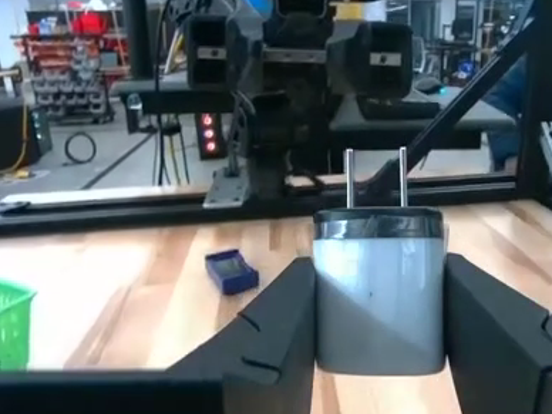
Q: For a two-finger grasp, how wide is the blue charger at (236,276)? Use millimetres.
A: 36 mm
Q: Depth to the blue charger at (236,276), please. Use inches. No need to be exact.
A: 17 in
